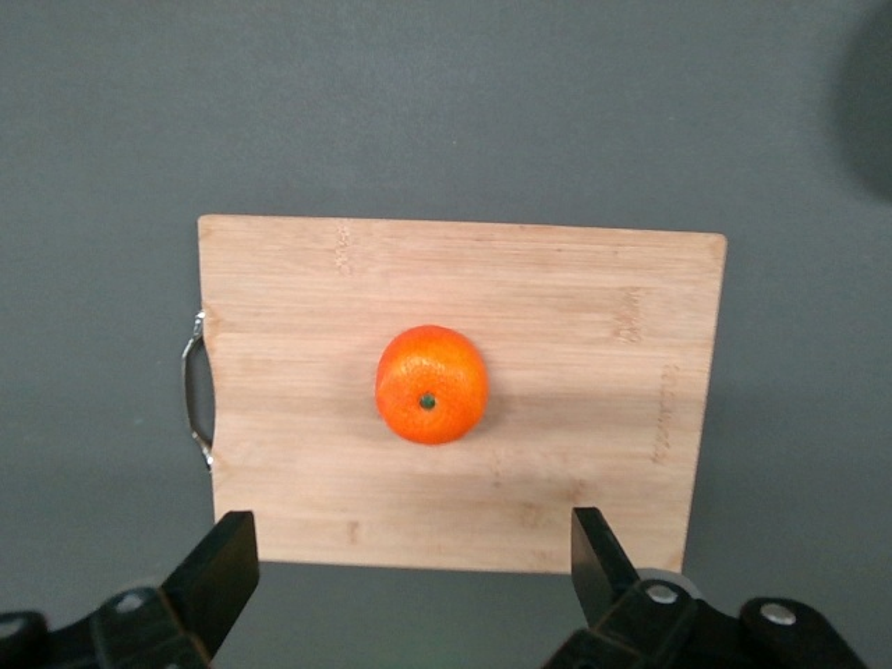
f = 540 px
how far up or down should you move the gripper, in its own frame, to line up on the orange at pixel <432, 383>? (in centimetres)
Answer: Up 2.6 centimetres.
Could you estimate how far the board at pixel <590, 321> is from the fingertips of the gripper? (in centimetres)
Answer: ~22.2 centimetres.
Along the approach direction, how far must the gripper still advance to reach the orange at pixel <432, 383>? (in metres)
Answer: ~0.139 metres.
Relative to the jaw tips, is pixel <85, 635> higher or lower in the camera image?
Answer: Lower.
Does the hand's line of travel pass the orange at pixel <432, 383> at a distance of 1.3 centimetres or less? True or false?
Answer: False.
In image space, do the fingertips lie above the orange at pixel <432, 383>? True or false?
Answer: False.
